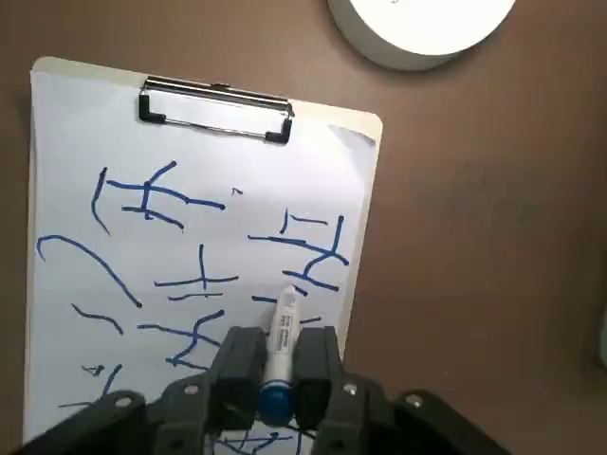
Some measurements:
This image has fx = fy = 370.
Q: Which has the larger distance to the camera, the point at (67, 182) or the blue pen at (282, 344)?
[A] the blue pen at (282, 344)
[B] the point at (67, 182)
A: [B]
Q: From the camera, how far is the point at (455, 189)?
[A] 12.4 centimetres
[B] 27.1 centimetres
A: [B]
Q: How far is the point at (67, 182) to the blue pen at (282, 344)?
[A] 39.0 centimetres
[B] 18.3 centimetres
A: [B]
Q: what depth is the point at (516, 61) at
[A] 26.0 centimetres
[B] 3.8 centimetres
[C] 7.2 centimetres
[D] 13.6 centimetres
A: [A]
Q: Depth-wise, which is further back, the point at (223, 86) or the point at (398, 263)?
[A] the point at (398, 263)
[B] the point at (223, 86)
A: [A]
Q: what's the real distance the point at (460, 105) to the point at (455, 189)
[A] 5.9 centimetres
[B] 2.9 centimetres
[C] 2.1 centimetres
[D] 4.2 centimetres
A: [A]
